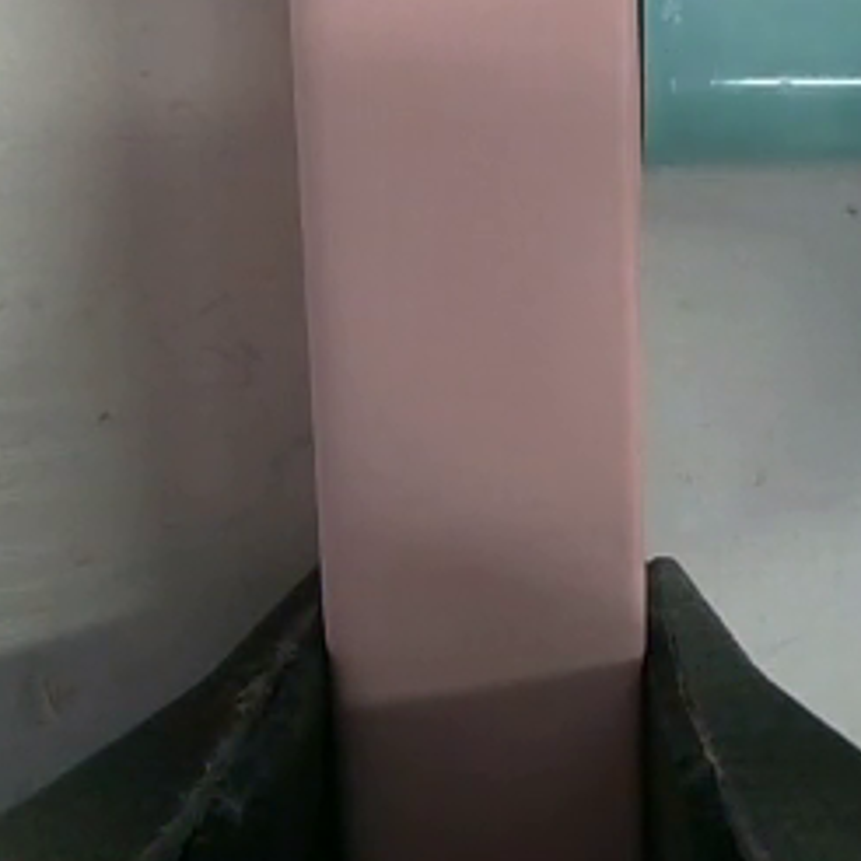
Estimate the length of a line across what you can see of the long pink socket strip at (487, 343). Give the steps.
Actual size ≈ 2.5 cm
Opposite edges: (314, 348), (636, 340)
Apparent size = √((636 - 314)² + (348 - 340)²) = 322 px
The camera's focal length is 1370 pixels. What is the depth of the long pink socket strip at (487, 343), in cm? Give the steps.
Distance from the camera = focal length · actual size / apparent size = 1370 · 2.5 / 322 = 10.6 cm
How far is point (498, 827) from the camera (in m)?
0.11
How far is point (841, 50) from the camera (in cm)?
11.2
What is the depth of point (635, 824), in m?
0.12
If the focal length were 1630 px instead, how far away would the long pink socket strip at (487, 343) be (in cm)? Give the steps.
Distance from the camera = focal length · actual size / apparent size = 1630 · 2.5 / 322 = 12.7 cm
